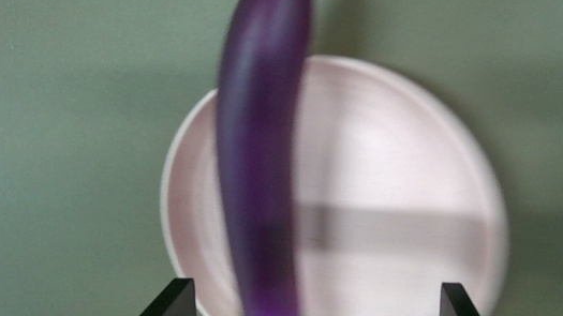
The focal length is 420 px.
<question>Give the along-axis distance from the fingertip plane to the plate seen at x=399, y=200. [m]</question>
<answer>0.077 meters.</answer>
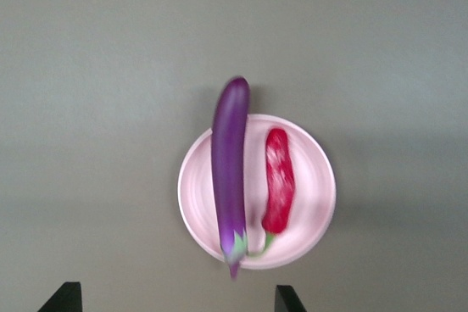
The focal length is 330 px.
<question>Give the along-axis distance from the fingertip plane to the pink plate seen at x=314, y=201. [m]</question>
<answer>0.266 meters.</answer>
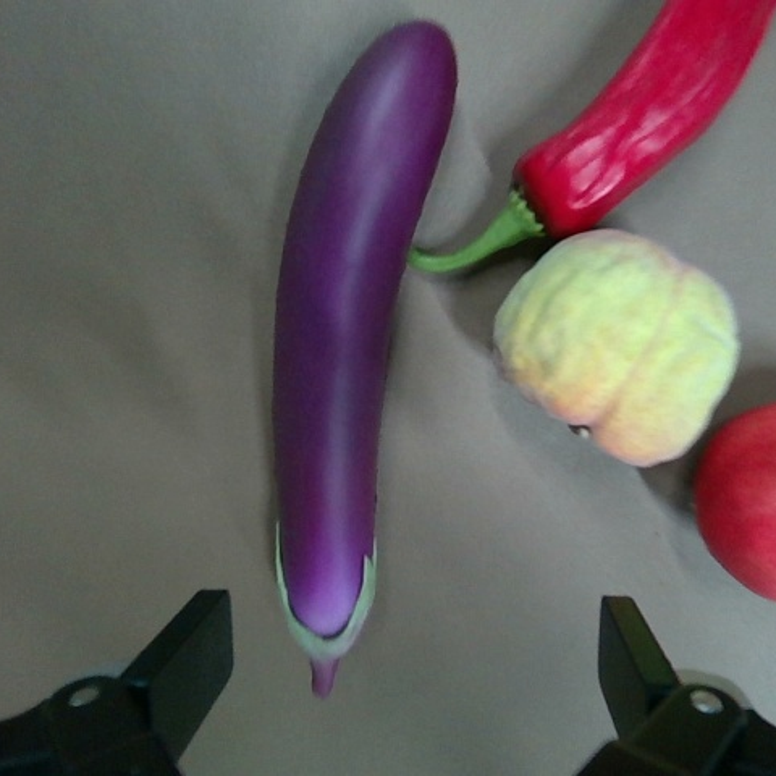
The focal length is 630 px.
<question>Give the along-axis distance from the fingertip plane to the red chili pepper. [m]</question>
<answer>0.038 meters.</answer>
